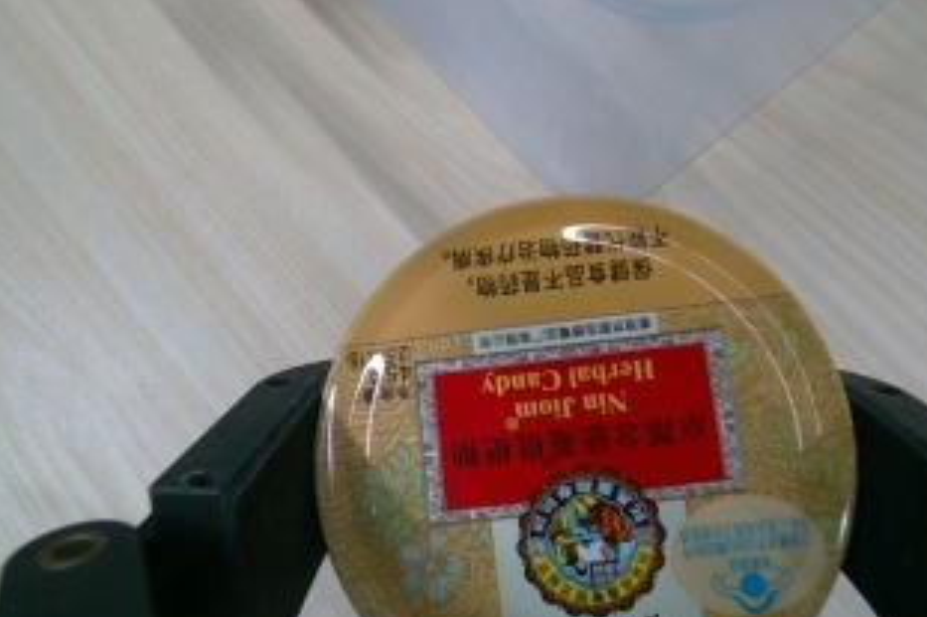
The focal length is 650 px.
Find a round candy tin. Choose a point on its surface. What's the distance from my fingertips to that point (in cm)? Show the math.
Where the fingertips would meet: pixel (556, 389), depth ≈ 11.2 cm
Round candy tin: pixel (588, 463), depth ≈ 7.6 cm
Forward = object depth - fingertip depth = 7.6 - 11.2 = -3.6 cm
Right of the fingertips ≈ 0.1 cm
Down from the fingertips ≈ 0.7 cm
Straight-line distance = √(forward² + right² + down²) = √((-3.6)² + 0.1² + 0.7²) = 3.7 cm
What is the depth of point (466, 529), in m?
0.076
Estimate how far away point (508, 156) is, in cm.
22.5
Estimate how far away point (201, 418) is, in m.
0.198
